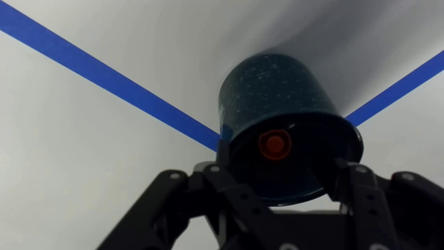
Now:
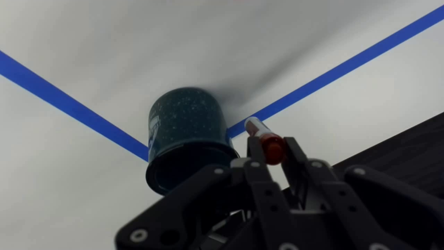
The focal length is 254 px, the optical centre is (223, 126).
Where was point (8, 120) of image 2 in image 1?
[107, 132]
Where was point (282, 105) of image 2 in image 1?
[434, 72]
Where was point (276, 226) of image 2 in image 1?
on the gripper
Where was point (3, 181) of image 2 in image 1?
[111, 197]
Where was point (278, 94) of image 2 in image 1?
[428, 55]
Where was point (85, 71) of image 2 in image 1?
[174, 62]
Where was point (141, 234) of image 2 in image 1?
on the gripper
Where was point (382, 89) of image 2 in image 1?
out of view
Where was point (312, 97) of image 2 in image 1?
out of view
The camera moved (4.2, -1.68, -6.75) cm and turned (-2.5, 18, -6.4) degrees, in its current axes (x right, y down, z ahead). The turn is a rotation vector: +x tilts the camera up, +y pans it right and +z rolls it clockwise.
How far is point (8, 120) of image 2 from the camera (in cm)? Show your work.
Match in image 1: (107, 132)
Lens distortion: small
Corrected for the turn = (107, 132) rotated by (2.5, -18, 6.4) degrees = (-9, 100)
Parallax in y = 100 − 120 = -20 px
Pixels from centre = 100 − 126 = -26 px
Depth = (focal length × move down − pixels from centre × move ahead) / parallax = (254 × (-1.68) − (-26) × (-6.75)) / (-20) = (-426.72 − 175.5) / (-20) = -602.22 / (-20) = 30.1 cm
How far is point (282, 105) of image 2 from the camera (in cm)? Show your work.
Match in image 1: (434, 72)
Lens distortion: small
Corrected for the turn = (434, 72) rotated by (2.5, -18, 6.4) degrees = (329, 87)
Parallax in x = 329 − 282 = 47 px
Pixels from centre = 329 − 223 = 106 px
Depth = (focal length × move right − pixels from centre × move ahead) / parallax = (254 × 4.2 − 106 × (-6.75)) / 47 = (1066.8 − (-715.5)) / 47 = 1782.3 / 47 = 37.9 cm
